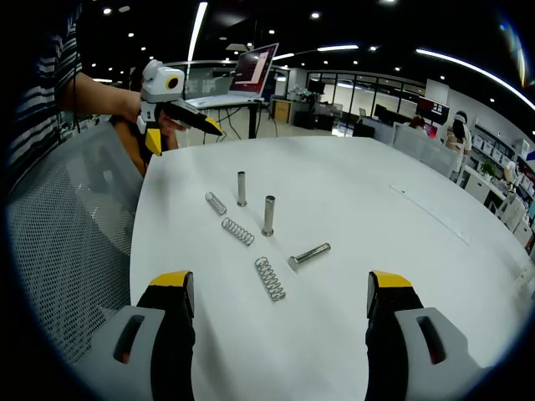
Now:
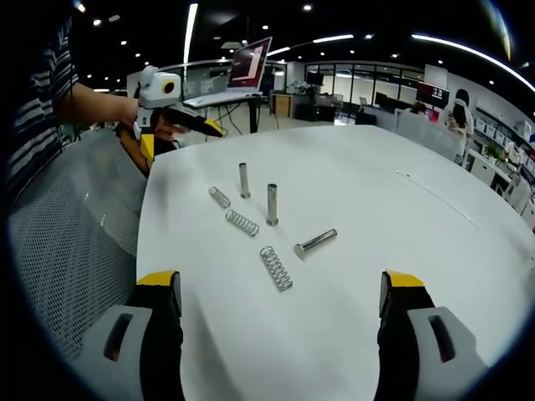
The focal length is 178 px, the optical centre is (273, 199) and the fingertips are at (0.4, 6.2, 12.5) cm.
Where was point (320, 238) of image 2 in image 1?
[314, 251]
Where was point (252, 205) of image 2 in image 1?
[248, 214]
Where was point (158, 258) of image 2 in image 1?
[153, 260]
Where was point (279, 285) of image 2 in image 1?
[272, 295]
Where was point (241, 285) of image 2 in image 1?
[235, 293]
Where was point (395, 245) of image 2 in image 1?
[386, 260]
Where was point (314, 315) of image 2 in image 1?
[305, 326]
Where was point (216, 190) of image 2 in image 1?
[212, 196]
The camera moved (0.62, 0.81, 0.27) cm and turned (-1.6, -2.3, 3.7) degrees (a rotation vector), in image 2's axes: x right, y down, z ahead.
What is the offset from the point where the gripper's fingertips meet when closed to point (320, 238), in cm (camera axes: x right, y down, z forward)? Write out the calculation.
Same point in image 1: (314, 251)
Lens distortion: small
Corrected for the turn = (314, 251) rotated by (1.6, 2.3, -3.7) degrees = (324, 243)
Parallax in y = 243 − 238 = 5 px, too small to triangulate
Depth ≈ 20.9 cm
Right of the camera ≈ 5.7 cm
Down from the camera ≈ 4.8 cm
Offset = (right, down, depth) − fingertips = (5.7, 4.8, 20.9) − (0.4, 6.2, 12.5) = (5.3, -1.4, 8.4) cm
Between the fingers? no
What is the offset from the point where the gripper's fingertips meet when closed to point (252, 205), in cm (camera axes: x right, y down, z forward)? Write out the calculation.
Same point in image 1: (248, 214)
Lens distortion: small
Corrected for the turn = (248, 214) rotated by (1.6, 2.3, -3.7) degrees = (256, 210)
Parallax in y = 210 − 205 = 5 px, too small to triangulate
Depth ≈ 27.3 cm
Right of the camera ≈ -3.4 cm
Down from the camera ≈ 1.1 cm
Offset = (right, down, depth) − fingertips = (-3.4, 1.1, 27.3) − (0.4, 6.2, 12.5) = (-3.8, -5.1, 14.8) cm
Between the fingers? no
